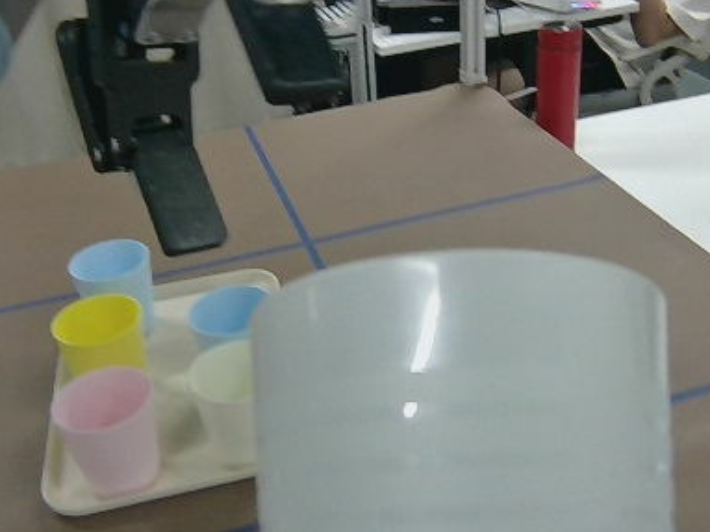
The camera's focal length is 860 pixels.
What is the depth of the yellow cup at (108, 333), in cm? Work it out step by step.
Physical span: about 7.6 cm
Edges: (57, 339), (142, 330)
Span in pixels = sqrt((142 - 57)^2 + (339 - 330)^2) = 85 px
Distance from the camera = focal length * physical span / span in pixels = 860 * 7.6 / 85 = 76.9 cm
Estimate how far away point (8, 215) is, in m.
1.123
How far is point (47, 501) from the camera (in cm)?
67.1
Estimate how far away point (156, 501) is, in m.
0.676
